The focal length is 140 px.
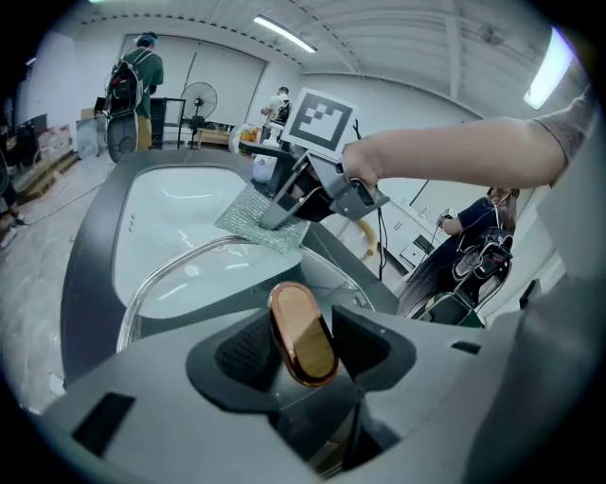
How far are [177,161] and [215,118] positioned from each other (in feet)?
13.84

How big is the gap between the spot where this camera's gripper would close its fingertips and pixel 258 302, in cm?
8.1

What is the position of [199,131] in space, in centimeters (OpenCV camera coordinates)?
(-238.0, -251.8, 241.5)

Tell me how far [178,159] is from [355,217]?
0.55 m

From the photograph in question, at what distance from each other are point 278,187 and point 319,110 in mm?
257

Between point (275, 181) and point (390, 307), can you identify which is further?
point (275, 181)

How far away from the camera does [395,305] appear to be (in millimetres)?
243

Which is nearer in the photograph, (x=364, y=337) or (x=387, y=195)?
(x=364, y=337)

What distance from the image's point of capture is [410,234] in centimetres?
177.1

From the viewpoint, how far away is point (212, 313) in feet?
0.42

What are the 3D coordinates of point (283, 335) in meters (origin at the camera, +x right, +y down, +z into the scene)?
(-0.013, 0.069, 0.091)

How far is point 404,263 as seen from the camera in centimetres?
192.4

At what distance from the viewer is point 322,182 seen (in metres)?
0.14

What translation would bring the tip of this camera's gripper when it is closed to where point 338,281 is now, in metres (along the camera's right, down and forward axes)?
(0.054, 0.017, 0.121)

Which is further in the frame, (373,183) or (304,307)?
(373,183)

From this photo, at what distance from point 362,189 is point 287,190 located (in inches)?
3.71

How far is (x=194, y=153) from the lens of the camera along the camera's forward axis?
1.365 ft

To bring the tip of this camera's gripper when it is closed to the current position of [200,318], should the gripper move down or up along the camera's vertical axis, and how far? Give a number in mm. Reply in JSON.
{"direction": "down", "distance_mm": 29}

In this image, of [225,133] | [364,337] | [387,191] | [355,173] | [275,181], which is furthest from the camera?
[225,133]

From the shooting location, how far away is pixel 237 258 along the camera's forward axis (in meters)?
0.19

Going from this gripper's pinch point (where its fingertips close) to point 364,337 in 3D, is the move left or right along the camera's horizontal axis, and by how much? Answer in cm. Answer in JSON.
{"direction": "right", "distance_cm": 2.6}

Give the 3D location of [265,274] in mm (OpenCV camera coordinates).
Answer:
(-49, 49, 190)

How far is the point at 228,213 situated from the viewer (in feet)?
0.68

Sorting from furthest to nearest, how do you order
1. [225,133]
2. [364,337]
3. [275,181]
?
[225,133] > [275,181] > [364,337]

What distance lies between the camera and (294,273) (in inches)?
8.27

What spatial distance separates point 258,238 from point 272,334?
0.460 feet

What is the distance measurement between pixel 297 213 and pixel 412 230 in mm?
2210
